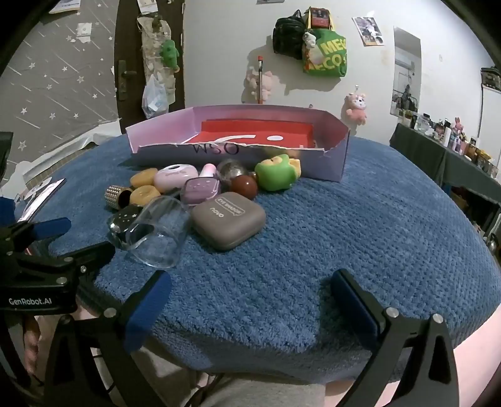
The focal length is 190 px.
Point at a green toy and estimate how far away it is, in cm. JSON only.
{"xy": [276, 172], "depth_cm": 18.1}
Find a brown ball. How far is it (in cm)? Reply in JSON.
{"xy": [244, 187], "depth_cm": 17.2}
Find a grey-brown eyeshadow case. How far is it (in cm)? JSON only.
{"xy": [229, 224], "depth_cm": 13.0}
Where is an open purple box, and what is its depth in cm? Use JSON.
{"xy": [340, 157], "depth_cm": 19.8}
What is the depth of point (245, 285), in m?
0.11
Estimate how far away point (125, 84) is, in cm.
72.1
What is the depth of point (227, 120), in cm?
40.1
